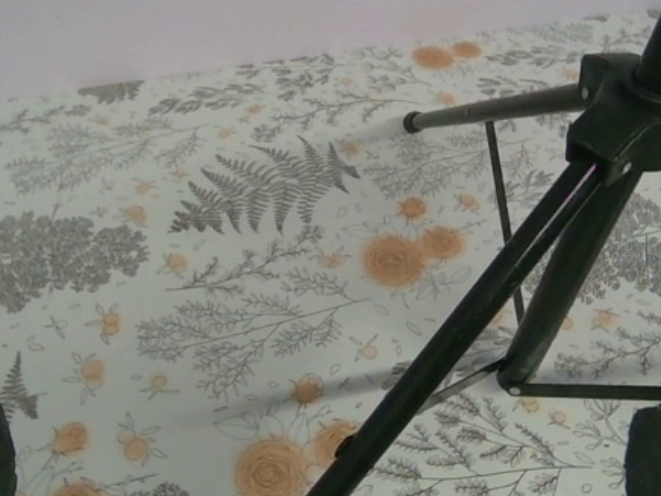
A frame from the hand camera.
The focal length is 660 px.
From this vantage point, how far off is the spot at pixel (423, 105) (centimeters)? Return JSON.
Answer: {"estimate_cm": 59.3}
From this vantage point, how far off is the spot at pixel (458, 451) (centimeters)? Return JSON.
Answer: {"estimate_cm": 38.4}
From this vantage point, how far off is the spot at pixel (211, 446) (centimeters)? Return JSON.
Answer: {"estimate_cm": 37.7}
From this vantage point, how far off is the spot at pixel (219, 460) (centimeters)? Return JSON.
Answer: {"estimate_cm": 37.2}
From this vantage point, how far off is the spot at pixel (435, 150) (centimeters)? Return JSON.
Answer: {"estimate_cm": 55.2}
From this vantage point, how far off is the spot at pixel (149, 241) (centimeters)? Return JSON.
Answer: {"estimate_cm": 47.1}
